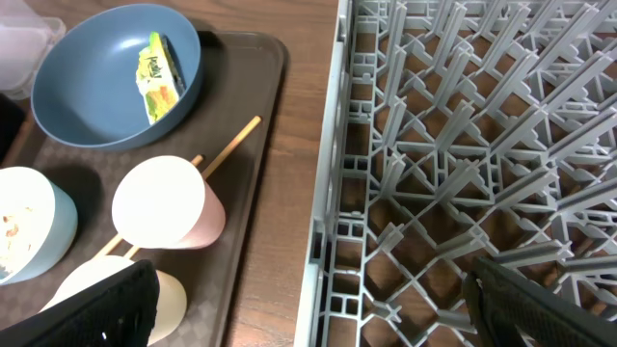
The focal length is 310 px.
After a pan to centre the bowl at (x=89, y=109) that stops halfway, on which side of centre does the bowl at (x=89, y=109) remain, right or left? Left
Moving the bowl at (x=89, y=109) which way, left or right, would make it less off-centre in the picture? Right
